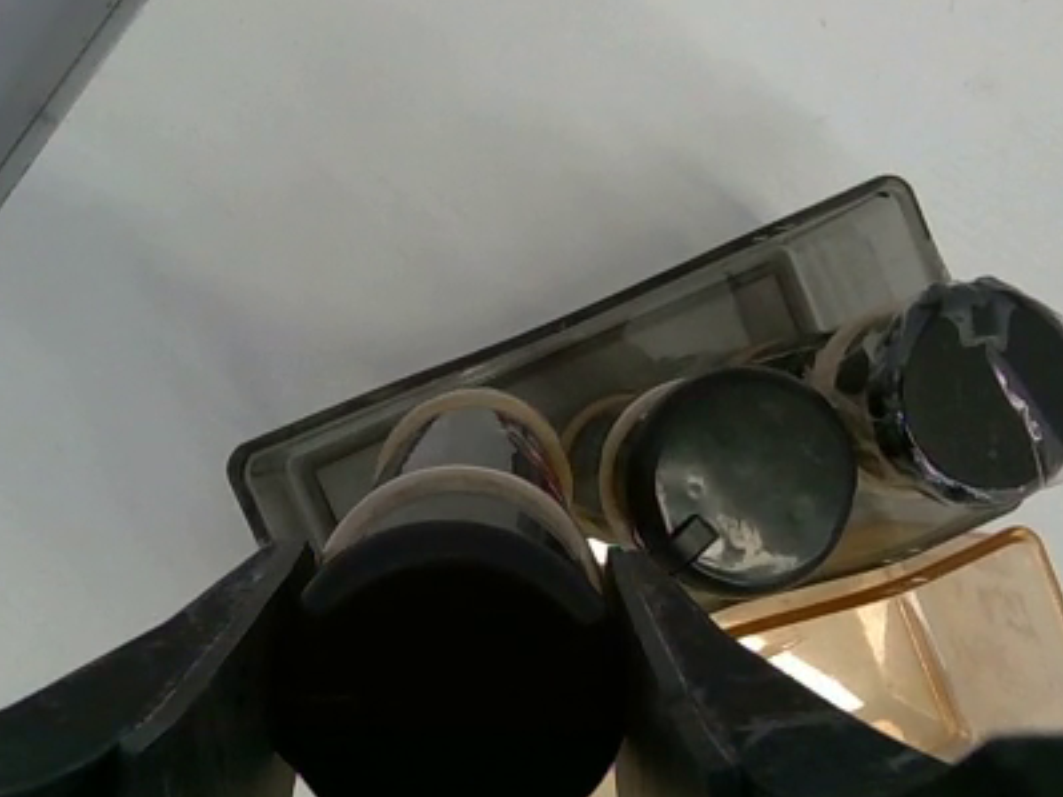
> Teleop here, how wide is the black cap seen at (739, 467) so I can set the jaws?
Somewhere near 41 mm.
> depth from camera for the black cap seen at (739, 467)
I'd say 180 mm.
